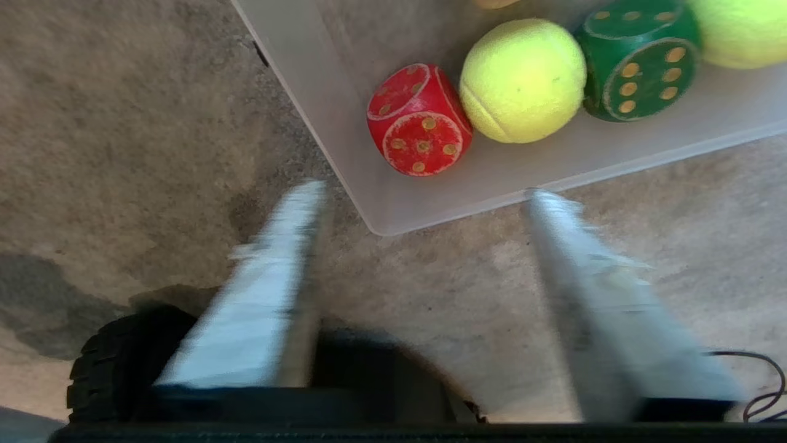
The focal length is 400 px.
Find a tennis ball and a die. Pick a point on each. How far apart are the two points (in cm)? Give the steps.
Tennis ball: pixel (523, 71), depth ~ 19.9 cm
Die: pixel (416, 119), depth ~ 21.9 cm
Gap in the image plane ~ 5.6 cm
Depth gap = 21.9 - 19.9 = 2.0 cm
Straight-line distance = sqrt(gap in the image plane**2 + depth gap**2) = sqrt(5.6**2 + 2.0**2) = 5.9 cm
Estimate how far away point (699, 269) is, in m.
0.426
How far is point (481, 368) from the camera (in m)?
0.579
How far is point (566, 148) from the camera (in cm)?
23.7
